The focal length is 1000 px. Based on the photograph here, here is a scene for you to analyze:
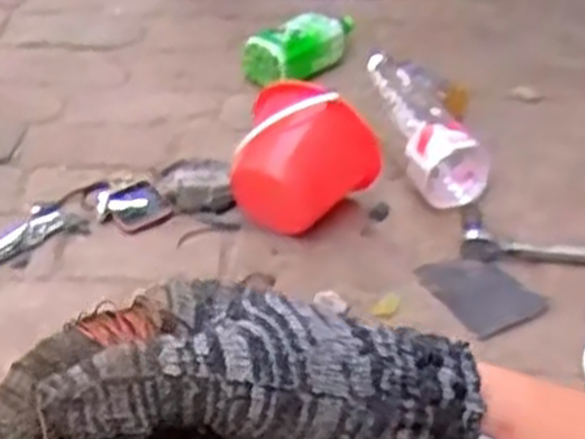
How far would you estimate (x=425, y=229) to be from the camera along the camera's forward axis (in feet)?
4.17

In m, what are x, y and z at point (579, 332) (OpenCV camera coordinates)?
(0.330, 0.130, 1.170)

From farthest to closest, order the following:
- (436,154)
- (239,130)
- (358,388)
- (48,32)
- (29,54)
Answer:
(48,32) → (29,54) → (239,130) → (436,154) → (358,388)

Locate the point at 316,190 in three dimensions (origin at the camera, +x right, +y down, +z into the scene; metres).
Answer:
(0.029, -0.036, 1.213)

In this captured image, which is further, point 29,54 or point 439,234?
point 29,54

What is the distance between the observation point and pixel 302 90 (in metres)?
1.22

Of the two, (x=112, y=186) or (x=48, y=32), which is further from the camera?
(x=48, y=32)

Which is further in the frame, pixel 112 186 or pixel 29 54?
pixel 29 54

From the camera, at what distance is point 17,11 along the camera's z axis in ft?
6.18

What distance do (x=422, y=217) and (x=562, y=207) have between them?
7.60 inches

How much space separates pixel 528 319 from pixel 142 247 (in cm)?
47.2

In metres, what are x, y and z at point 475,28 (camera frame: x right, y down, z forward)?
(0.325, -0.340, 1.785)

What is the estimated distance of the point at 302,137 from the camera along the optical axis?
1209 mm

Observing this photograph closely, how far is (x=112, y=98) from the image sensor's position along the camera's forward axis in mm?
1528

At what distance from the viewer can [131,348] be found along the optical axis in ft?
0.88

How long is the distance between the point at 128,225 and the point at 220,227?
120 millimetres

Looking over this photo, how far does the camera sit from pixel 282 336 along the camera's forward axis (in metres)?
0.28

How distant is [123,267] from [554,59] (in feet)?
2.72

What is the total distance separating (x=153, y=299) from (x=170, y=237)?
95.5 centimetres

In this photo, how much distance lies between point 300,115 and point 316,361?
3.107ft

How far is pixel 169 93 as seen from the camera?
1544 mm

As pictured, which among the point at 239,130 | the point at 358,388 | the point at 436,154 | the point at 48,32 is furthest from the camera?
the point at 48,32

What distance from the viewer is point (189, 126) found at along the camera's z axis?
4.772 ft
